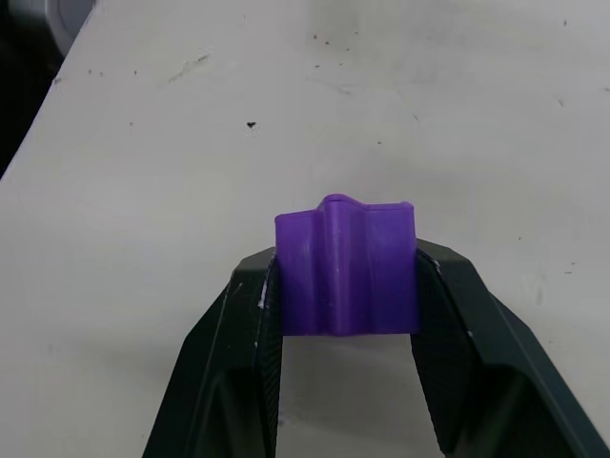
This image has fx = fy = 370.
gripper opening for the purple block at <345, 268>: 0.030 metres.
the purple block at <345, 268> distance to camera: 0.076 metres.
